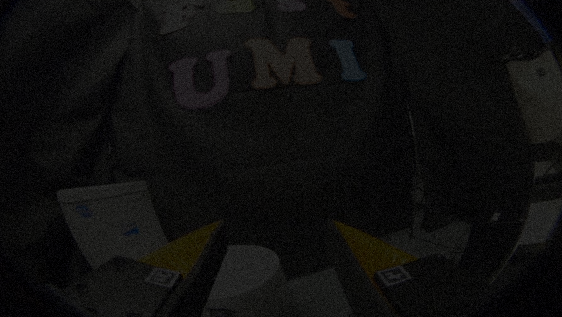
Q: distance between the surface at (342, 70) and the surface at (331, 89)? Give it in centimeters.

14.3 centimeters.

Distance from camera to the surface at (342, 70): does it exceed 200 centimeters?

No.

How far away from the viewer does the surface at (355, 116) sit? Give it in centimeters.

89.2 centimeters.

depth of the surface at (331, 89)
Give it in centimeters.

89.0 centimeters.

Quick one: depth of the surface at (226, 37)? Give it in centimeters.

83.2 centimeters.

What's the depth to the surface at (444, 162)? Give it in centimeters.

89.1 centimeters.

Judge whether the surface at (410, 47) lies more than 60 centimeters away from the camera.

Yes.

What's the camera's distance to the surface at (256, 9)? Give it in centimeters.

85.8 centimeters.

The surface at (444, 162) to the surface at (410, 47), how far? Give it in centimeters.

80.6 centimeters.

